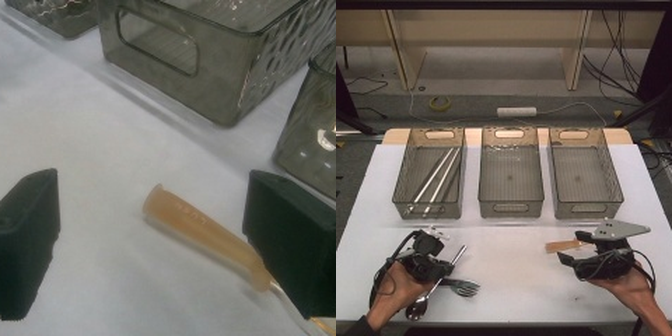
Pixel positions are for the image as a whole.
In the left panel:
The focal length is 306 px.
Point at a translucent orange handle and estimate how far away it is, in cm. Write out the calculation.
Pixel: (199, 231)
Endpoints: (149, 196), (271, 279)
Apparent span = √((271 − 149)² + (279 − 196)²) = 148 px
Real span ≈ 7.8 cm
Distance = focal length × real span ÷ apparent span = 306 × 7.8 ÷ 148 = 16.1 cm
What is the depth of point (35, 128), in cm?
25.0
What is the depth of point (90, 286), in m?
0.17
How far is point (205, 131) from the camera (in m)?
0.23
